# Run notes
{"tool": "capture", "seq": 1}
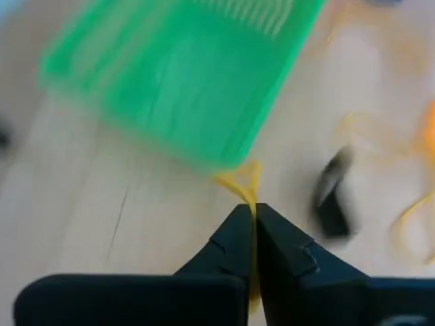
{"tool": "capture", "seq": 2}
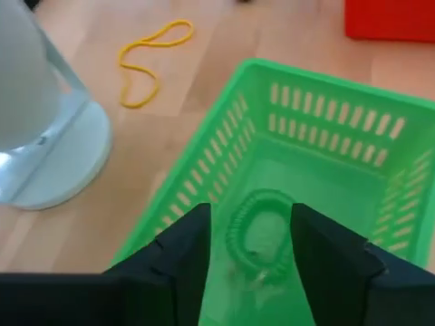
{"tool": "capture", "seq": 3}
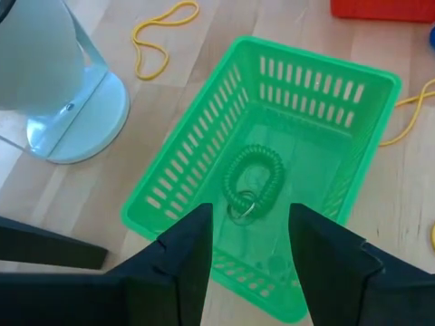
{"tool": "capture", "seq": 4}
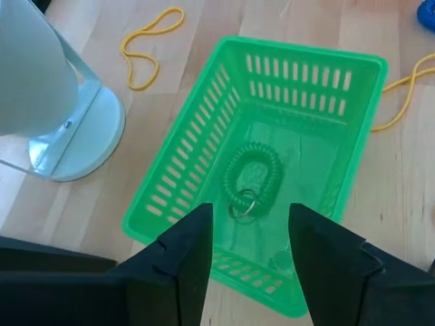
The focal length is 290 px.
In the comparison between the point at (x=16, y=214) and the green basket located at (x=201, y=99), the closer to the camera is the green basket located at (x=201, y=99).
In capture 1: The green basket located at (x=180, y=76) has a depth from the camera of 0.216 m.
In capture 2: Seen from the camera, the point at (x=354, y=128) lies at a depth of 0.166 m.
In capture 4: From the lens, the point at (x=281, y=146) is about 0.226 m away.
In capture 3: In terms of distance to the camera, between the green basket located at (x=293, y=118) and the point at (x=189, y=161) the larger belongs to the green basket located at (x=293, y=118).
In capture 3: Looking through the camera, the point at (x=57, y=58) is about 0.201 m away.
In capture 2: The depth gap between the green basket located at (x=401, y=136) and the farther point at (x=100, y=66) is 0.131 m.
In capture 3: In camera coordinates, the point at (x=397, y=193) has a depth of 0.197 m.
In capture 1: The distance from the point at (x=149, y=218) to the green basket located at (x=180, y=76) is 0.104 m.
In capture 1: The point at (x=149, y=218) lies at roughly 0.187 m from the camera.
